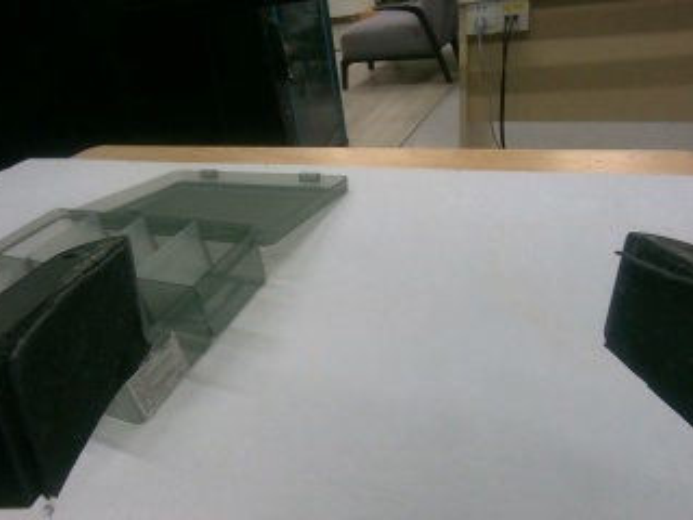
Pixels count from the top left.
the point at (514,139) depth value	1.520m.
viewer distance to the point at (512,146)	1.526m.
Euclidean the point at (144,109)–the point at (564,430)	1.251m.
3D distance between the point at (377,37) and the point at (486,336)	3.405m.
